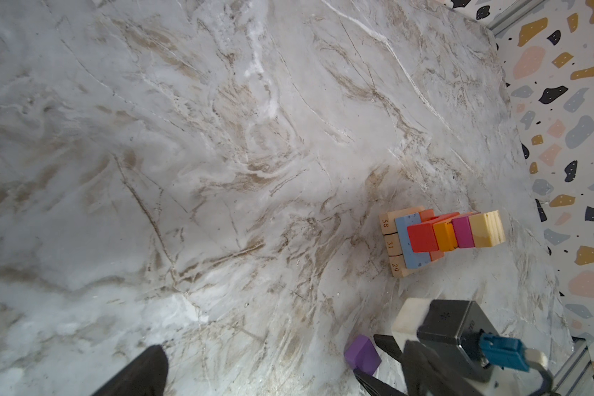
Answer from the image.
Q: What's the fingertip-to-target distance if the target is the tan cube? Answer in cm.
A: The separation between the fingertips and the tan cube measures 23.3 centimetres.
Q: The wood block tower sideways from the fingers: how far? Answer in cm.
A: Compared with the fingertips, the wood block tower sits off to the side by 16.5 centimetres right.
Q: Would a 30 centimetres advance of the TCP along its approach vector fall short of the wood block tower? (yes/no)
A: no
